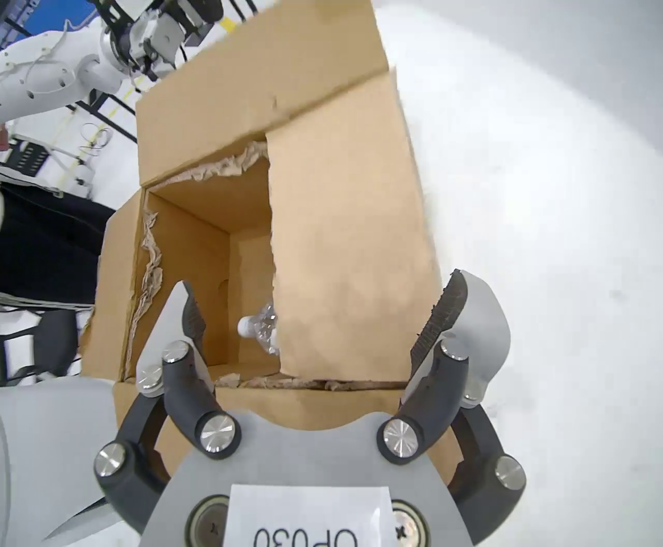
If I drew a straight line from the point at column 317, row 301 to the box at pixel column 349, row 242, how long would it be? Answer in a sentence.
The direct distance between the point at column 317, row 301 and the box at pixel column 349, row 242 works out to 50 millimetres.
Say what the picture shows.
A two-fingered gripper is held over an open cardboard box with a clear plastic item with a white cap inside, while a white robot arm is visible at the upper left.
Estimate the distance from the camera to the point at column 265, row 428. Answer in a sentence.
From the viewpoint of this photo, the point at column 265, row 428 is 62 millimetres away.
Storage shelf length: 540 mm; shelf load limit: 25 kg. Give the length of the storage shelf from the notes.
The storage shelf is 540 mm long.
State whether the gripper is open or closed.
The gripper is open, with its two fingers spread well apart.
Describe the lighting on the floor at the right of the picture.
The floor there is brightly lit and looks almost white, with a greyer area toward the upper right corner.
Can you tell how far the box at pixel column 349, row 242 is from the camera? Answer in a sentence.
The box at pixel column 349, row 242 lies at roughly 183 millimetres from the camera.
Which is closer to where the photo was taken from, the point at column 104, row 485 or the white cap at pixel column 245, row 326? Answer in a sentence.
In the comparison between the point at column 104, row 485 and the white cap at pixel column 245, row 326, the closer to the camera is the point at column 104, row 485.
